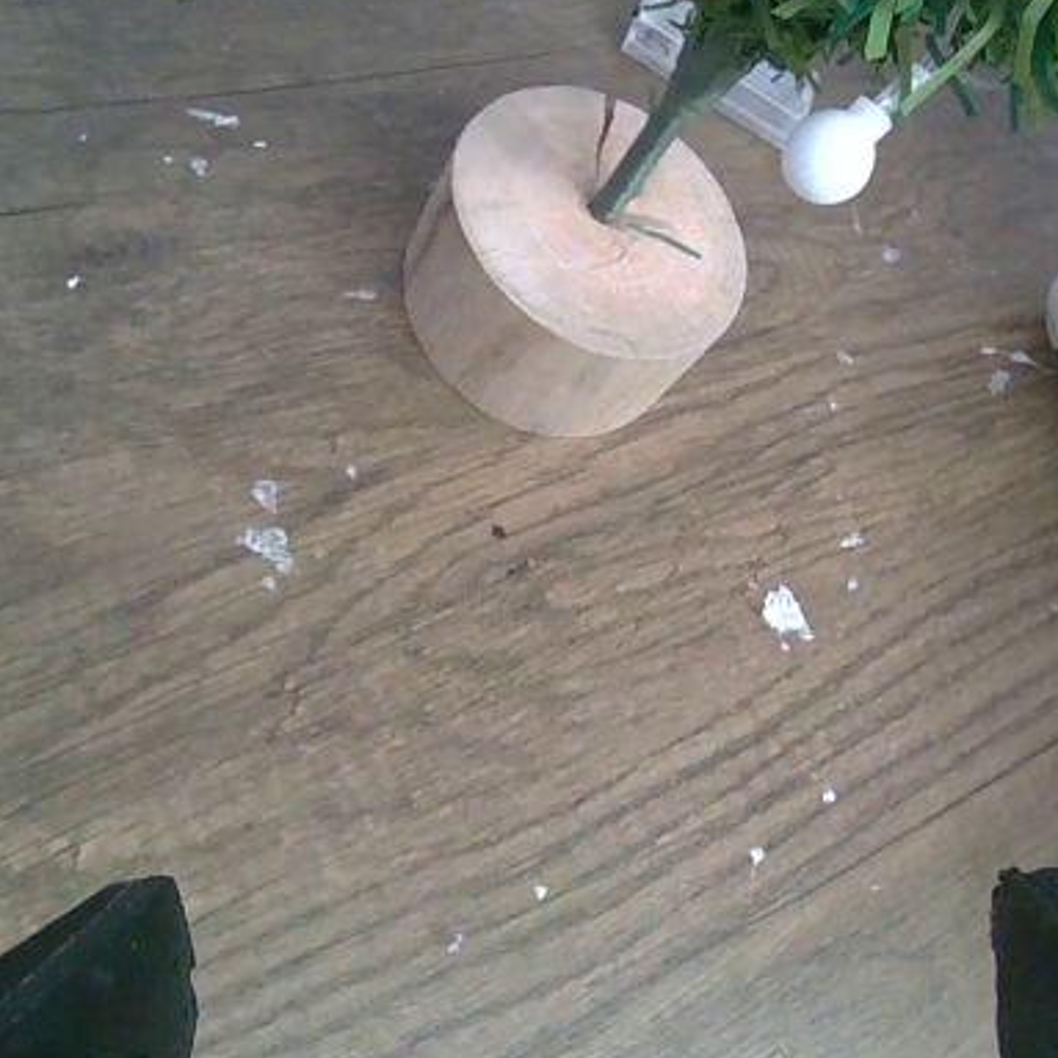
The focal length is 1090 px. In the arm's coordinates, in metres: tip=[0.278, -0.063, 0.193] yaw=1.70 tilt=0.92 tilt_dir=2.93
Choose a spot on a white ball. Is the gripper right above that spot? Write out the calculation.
White ball: pixel (827, 161)
Going straight down, the gripper lands at: (278, 991)
Offset right in the image ≈ 0.052 m
Offset up in the image ≈ 0.122 m
Image right, in the arm's axes = (cos(yaw), sin(yaw)) = (cos(1.70), sin(1.70)) = (-0.129, 0.992)
Image up, in the arm's axes = (-sin(yaw), cos(yaw)) = (-0.992, -0.129)
Move = offset right * image right + offset up * image up = 0.052 * (-0.129, 0.992) + 0.122 * (-0.992, -0.129) = (-0.128, 0.036) m
New position = tip + move = (0.278, -0.063) + (-0.128, 0.036) = (0.150, -0.027) m
Distance to move = sqrt((-0.128)^2 + 0.036^2) = 0.133 m
Lined up (within 0.02 m)? 0.133 >= 0.02, so no
